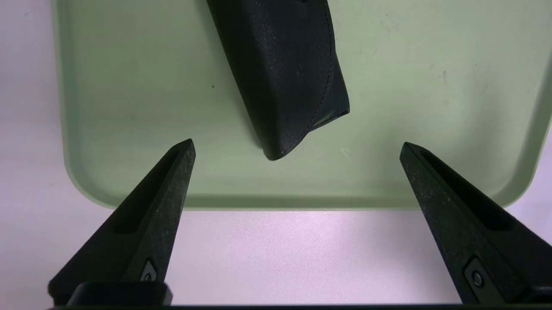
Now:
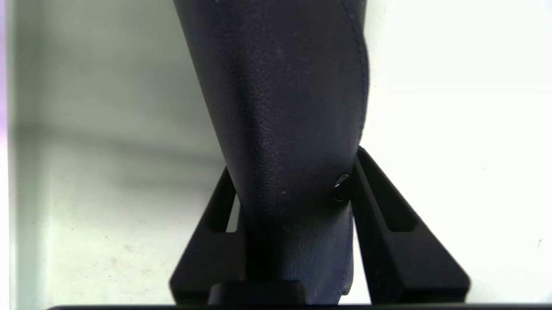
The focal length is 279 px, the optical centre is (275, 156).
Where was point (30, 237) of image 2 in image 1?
[80, 94]
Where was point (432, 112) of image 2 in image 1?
out of view
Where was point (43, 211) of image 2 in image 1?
[87, 72]
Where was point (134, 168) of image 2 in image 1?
[144, 34]
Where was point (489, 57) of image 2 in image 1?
out of view
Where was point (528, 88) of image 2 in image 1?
out of view
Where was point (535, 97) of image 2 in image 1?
out of view
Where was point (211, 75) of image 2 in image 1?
on the gripper
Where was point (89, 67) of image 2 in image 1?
out of view
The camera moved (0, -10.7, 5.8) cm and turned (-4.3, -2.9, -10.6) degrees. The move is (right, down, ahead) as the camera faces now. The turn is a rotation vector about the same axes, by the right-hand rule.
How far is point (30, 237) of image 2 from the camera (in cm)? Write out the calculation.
In image 1: (80, 94)
Lens distortion: small
Corrected for the turn = (80, 94) rotated by (4.3, 2.9, 10.6) degrees = (112, 41)
Parallax in y = 41 - 237 = -196 px
Pixels from centre = 41 - 156 = -115 px
Depth = (focal length * move down - pixels from centre * move ahead) / parallax = (279 * (-10.7) - (-115) * 5.8) / (-196) = (-2985.3 - (-667)) / (-196) = -2318.3 / (-196) = 11.8 cm
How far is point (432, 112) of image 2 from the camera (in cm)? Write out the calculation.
In image 1: out of view, so can't triangulate
Depth ≈ 11.9 cm
